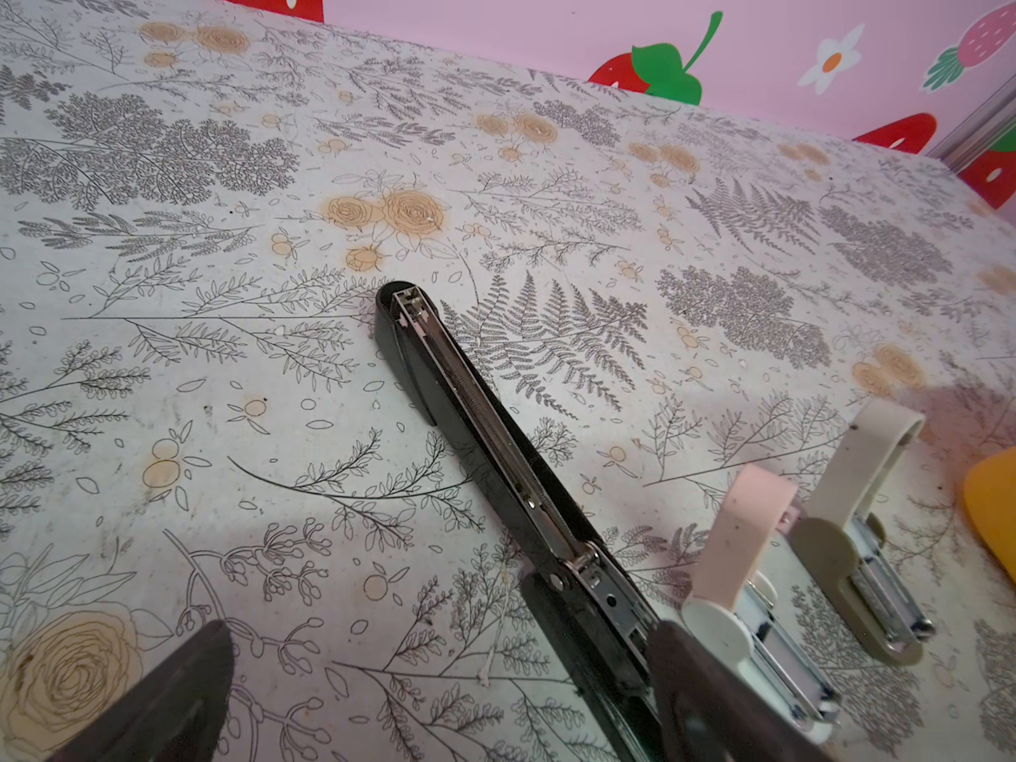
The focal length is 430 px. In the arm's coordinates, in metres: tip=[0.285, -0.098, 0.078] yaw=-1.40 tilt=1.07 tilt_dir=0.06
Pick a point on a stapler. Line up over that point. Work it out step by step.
Stapler: pixel (836, 538)
Going straight down, the gripper lands at: (400, 670)
Error right in the image ≈ 0.198 m
Error up in the image ≈ 0.048 m
Image right, in the arm's axes = (cos(yaw), sin(yaw)) = (cos(-1.40), sin(-1.40)) = (0.170, -0.985)
Image up, in the arm's axes = (-sin(yaw), cos(yaw)) = (0.985, 0.170)
Move = error right * image right + error up * image up = 0.198 * (0.170, -0.985) + 0.048 * (0.985, 0.170) = (0.081, -0.187) m
Goal = tip + move = (0.285, -0.098) + (0.081, -0.187) = (0.366, -0.285) m
Distance to move = sqrt(0.081^2 + (-0.187)^2) = 0.204 m
Lined up before moving (within 0.02 m)? 0.204 >= 0.02, so no
